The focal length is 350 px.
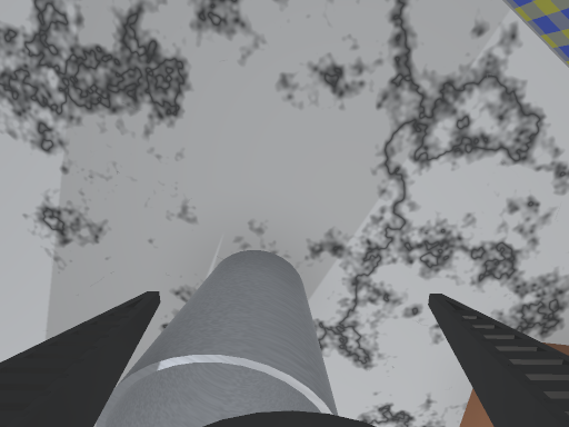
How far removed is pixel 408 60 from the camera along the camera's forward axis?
0.177 metres

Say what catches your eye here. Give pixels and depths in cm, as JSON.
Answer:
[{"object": "cup", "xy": [233, 330], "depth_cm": 12.3}]

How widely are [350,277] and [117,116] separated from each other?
16.6 cm

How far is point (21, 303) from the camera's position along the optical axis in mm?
235

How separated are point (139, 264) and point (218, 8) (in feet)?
0.508

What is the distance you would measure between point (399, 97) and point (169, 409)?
192 millimetres

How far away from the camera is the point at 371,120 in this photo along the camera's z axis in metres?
0.187

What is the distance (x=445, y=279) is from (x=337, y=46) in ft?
0.495

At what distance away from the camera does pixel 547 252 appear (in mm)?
207

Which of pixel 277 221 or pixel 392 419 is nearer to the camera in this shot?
pixel 277 221

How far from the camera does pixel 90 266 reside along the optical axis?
224 mm

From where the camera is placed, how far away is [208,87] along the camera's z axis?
0.607ft

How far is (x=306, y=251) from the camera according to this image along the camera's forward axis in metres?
0.214

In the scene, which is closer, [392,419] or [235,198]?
[235,198]

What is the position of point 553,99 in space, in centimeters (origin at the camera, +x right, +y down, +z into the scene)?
(14.0, -5.9, 18.0)

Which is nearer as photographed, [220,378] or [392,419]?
[220,378]

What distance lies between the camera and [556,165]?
0.625 feet

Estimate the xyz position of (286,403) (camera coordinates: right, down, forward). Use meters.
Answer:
(0.001, 0.098, 0.179)
